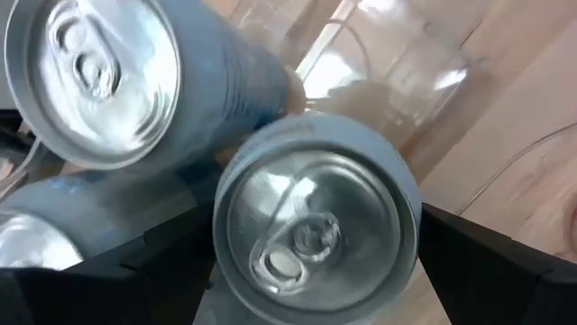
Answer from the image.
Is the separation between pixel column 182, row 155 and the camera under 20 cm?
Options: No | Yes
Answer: Yes
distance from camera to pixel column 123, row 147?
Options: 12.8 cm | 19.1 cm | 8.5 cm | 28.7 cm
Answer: 8.5 cm
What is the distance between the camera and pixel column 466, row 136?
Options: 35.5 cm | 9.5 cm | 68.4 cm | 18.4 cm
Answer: 18.4 cm
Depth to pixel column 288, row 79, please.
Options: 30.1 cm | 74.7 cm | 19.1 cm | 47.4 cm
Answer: 19.1 cm
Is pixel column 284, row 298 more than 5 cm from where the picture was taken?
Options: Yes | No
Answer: Yes
